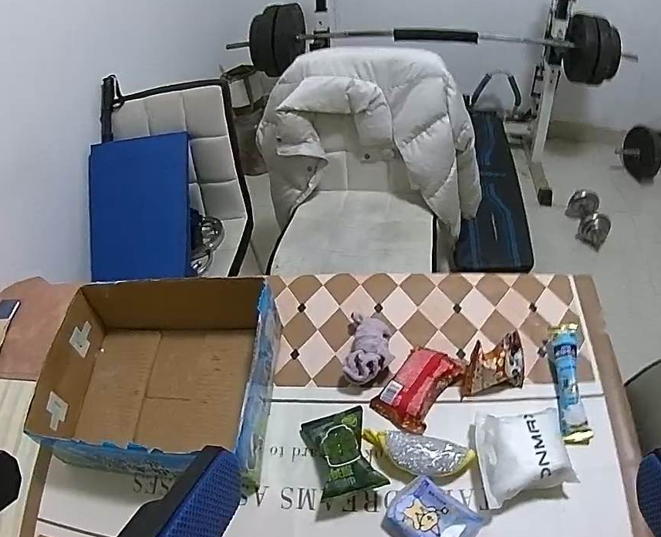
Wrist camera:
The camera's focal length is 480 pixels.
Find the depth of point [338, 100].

~1.176 m

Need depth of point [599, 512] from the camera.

~0.466 m

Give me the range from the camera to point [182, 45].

~1.755 m

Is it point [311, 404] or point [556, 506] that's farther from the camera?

point [311, 404]

